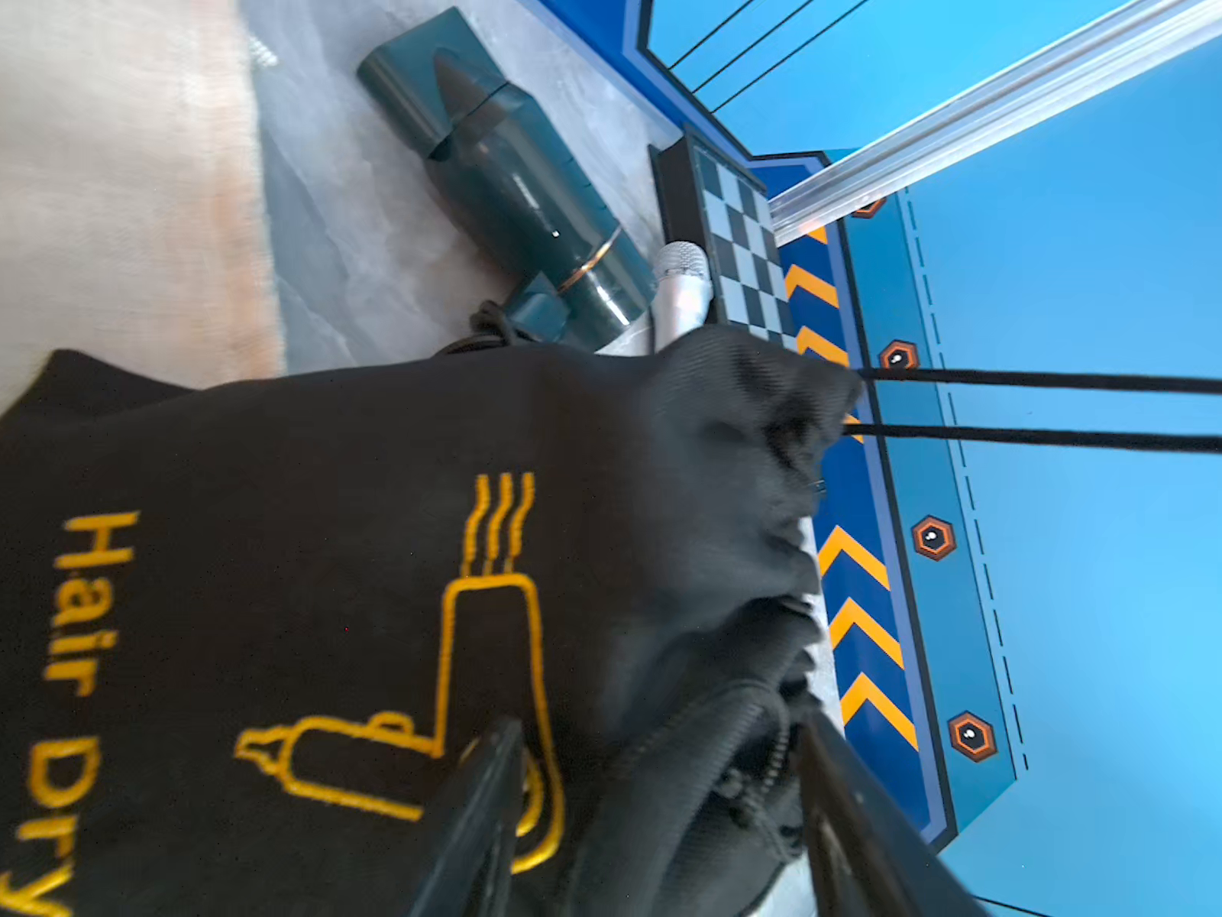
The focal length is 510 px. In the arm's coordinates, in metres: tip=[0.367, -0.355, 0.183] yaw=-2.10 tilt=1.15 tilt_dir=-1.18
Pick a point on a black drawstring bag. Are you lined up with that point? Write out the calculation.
Black drawstring bag: at (269, 581)
Spot straight below the gripper: (664, 741)
Offset right in the image ~ -0.049 m
Offset up in the image ~ 0.028 m
Image right, in the arm's axes = (cos(yaw), sin(yaw)) = (cos(-2.10), sin(-2.10)) = (-0.505, -0.863)
Image up, in the arm's axes = (-sin(yaw), cos(yaw)) = (0.863, -0.505)
Move = offset right * image right + offset up * image up = -0.049 * (-0.505, -0.863) + 0.028 * (0.863, -0.505) = (0.049, 0.028) m
Goal = tip + move = (0.367, -0.355) + (0.049, 0.028) = (0.416, -0.327) m
Distance to move = sqrt(0.049**2 + 0.028**2) = 0.056 m
Lined up (within 0.02 m)? 0.056 >= 0.02, so no
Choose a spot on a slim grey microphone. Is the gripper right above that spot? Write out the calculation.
Slim grey microphone: at (682, 269)
Spot straight below the gripper: (664, 741)
Offset right in the image ~ 0.174 m
Offset up in the image ~ 0.261 m
Image right, in the arm's axes = (cos(yaw), sin(yaw)) = (cos(-2.10), sin(-2.10)) = (-0.505, -0.863)
Image up, in the arm's axes = (-sin(yaw), cos(yaw)) = (0.863, -0.505)
Move = offset right * image right + offset up * image up = 0.174 * (-0.505, -0.863) + 0.261 * (0.863, -0.505) = (0.137, -0.282) m
Goal = tip + move = (0.367, -0.355) + (0.137, -0.282) = (0.504, -0.637) m
Distance to move = sqrt(0.137**2 + (-0.282)**2) = 0.314 m
Lined up (within 0.02 m)? 0.314 >= 0.02, so no
